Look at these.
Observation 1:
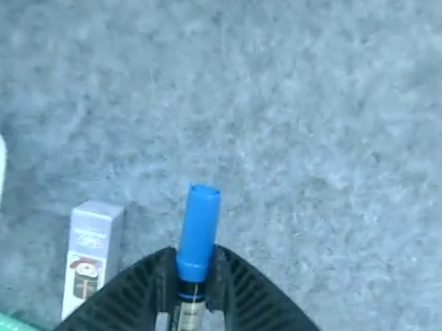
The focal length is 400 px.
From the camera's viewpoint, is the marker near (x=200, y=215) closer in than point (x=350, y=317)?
yes

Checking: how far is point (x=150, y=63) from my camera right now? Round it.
6 in

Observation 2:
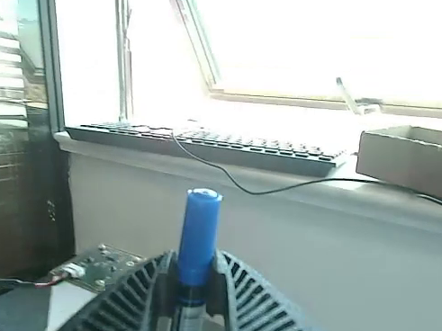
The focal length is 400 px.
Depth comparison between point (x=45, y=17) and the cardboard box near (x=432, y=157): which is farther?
point (x=45, y=17)

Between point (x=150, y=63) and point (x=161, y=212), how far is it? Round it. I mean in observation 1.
2 in

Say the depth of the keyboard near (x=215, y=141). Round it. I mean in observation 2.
23 in

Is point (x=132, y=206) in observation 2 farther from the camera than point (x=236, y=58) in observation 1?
yes

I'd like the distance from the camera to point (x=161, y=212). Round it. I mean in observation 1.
7 in

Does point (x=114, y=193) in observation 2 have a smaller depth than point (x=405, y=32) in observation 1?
no

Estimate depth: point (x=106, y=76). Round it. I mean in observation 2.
35 in

